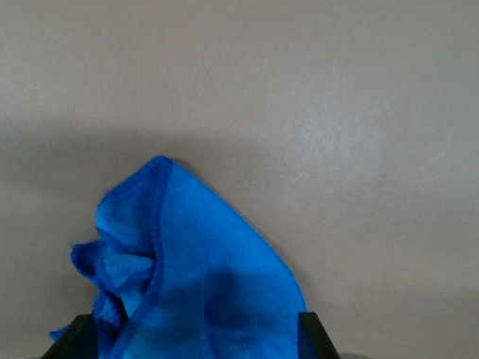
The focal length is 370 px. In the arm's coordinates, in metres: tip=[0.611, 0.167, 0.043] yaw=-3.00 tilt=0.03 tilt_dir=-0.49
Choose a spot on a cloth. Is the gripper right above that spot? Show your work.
Cloth: pixel (198, 303)
Spot straight below the gripper: (198, 316)
Offset right in the image ≈ 0.000 m
Offset up in the image ≈ 0.005 m
Image right, in the arm's axes = (cos(yaw), sin(yaw)) = (cos(-3.00), sin(-3.00)) = (-0.990, -0.141)
Image up, in the arm's axes = (-sin(yaw), cos(yaw)) = (0.141, -0.990)
Move = offset right × image right + offset up × image up = 0.000 × (-0.990, -0.141) + 0.005 × (0.141, -0.990) = (0.001, -0.005) m
Target = tip + move = (0.611, 0.167) + (0.001, -0.005) = (0.612, 0.162) m
Length of the move = √(0.001² + (-0.005)²) = 0.005 m
Lined up (within 0.02 m)? 0.005 < 0.02, so yes
